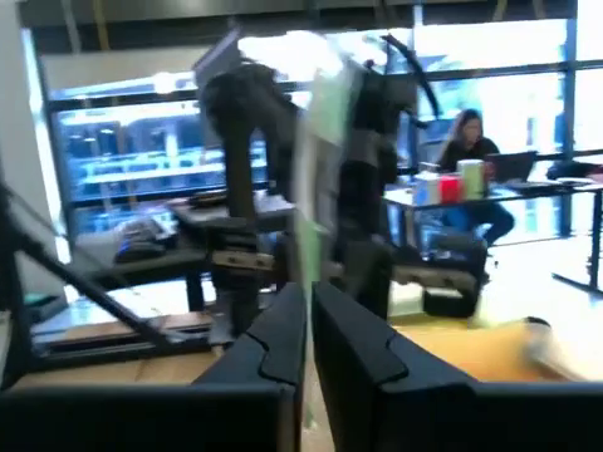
In the real scene, the point at (455, 305) and the point at (81, 359) are separated by 59 cm, point to point.
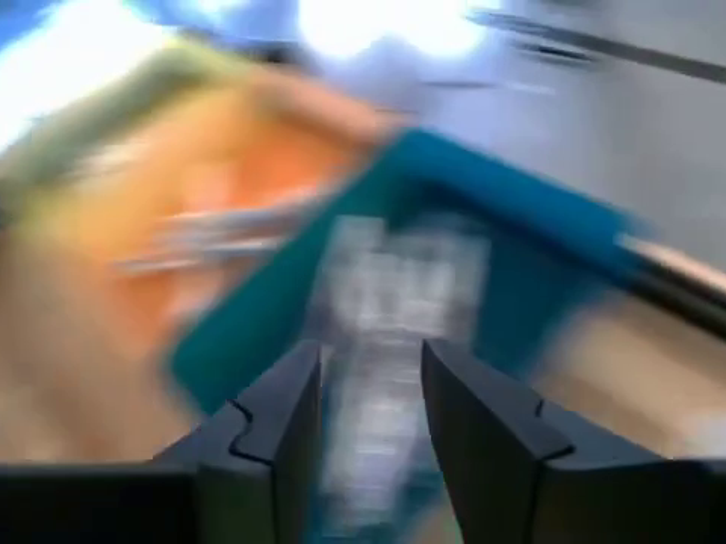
In the real scene, the point at (678, 183) and the point at (86, 135) are separated by 138 cm, point to point.
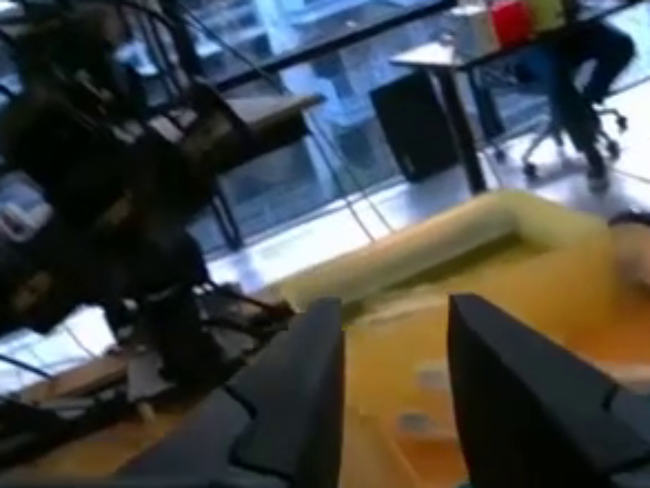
In the real scene, the point at (214, 100) and the point at (331, 5) are separated by 330 cm, point to point.
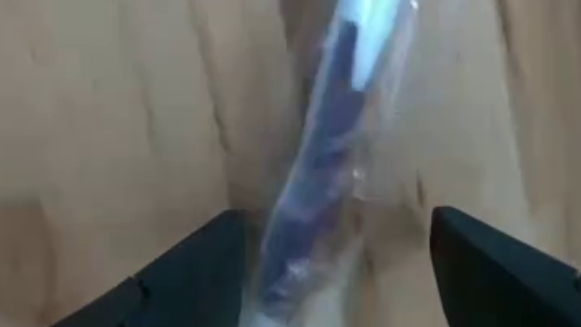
In the real scene, the point at (65, 100) and the point at (332, 279) are separated by 7 cm, point to point.
